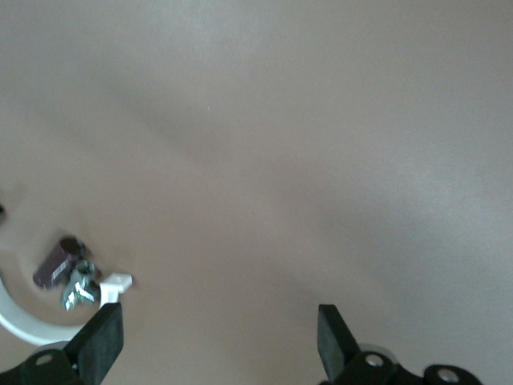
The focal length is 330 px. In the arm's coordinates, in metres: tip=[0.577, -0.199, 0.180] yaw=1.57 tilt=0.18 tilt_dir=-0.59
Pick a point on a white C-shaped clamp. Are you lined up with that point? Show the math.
White C-shaped clamp: pixel (35, 331)
Going straight down, the gripper lands at: (249, 214)
Error right in the image ≈ -0.263 m
Error up in the image ≈ -0.150 m
Image right, in the arm's axes = (cos(yaw), sin(yaw)) = (cos(1.57), sin(1.57)) = (0.001, 1.000)
Image up, in the arm's axes = (-sin(yaw), cos(yaw)) = (-1.000, 0.001)
Move = error right × image right + error up × image up = -0.263 × (0.001, 1.000) + (-0.150) × (-1.000, 0.001) = (0.150, -0.263) m
Target = tip + move = (0.577, -0.199) + (0.150, -0.263) = (0.727, -0.462) m
Length of the move = √(0.150² + (-0.263)²) = 0.303 m
Lined up (within 0.02 m)? 0.303 ≥ 0.02, so no
